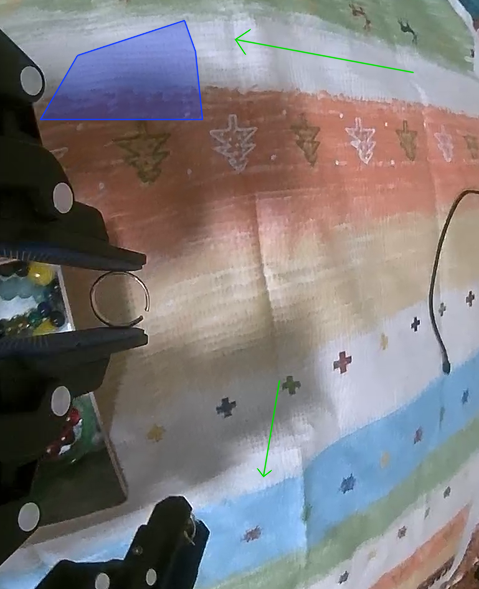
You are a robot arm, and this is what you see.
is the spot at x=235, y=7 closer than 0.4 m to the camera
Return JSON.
{"answer": true}

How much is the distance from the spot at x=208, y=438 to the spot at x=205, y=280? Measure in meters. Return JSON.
{"answer_m": 0.120}

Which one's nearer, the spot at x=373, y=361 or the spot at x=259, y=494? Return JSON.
{"answer": "spot at x=259, y=494"}

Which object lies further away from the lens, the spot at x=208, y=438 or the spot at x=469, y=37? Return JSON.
{"answer": "spot at x=469, y=37"}

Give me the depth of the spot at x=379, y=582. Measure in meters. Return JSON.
{"answer_m": 0.453}

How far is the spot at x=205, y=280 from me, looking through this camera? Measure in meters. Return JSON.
{"answer_m": 0.263}

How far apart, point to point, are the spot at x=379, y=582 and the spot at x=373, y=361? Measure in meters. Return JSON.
{"answer_m": 0.418}

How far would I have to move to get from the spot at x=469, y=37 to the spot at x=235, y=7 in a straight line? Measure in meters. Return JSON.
{"answer_m": 0.398}

